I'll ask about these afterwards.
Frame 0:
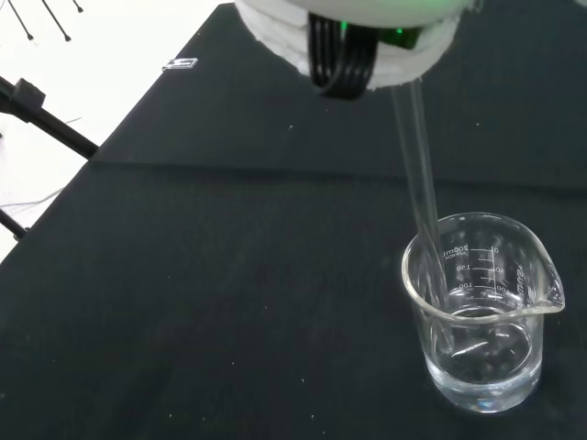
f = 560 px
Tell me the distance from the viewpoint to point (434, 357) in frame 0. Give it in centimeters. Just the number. 30.3
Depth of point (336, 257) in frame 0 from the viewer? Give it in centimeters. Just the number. 43.0
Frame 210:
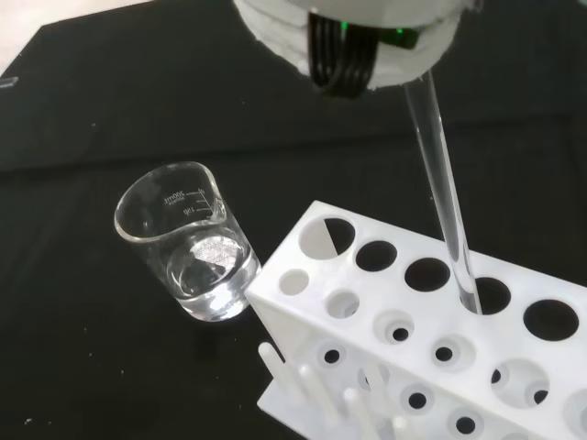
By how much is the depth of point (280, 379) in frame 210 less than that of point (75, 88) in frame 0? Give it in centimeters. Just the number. 237.1
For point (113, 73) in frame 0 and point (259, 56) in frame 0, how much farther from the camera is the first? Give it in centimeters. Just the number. 199.5
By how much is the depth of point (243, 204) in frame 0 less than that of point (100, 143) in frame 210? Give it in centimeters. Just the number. 9.7
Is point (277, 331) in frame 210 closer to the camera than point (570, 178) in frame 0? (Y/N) Y.
